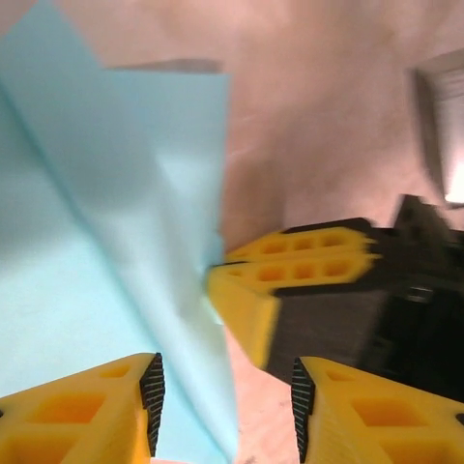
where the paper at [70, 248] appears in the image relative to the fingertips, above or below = above
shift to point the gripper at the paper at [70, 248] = 4.9 centimeters to the left, then 1.6 centimeters up
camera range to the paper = 11.8 centimeters
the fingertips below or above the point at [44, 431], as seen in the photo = above
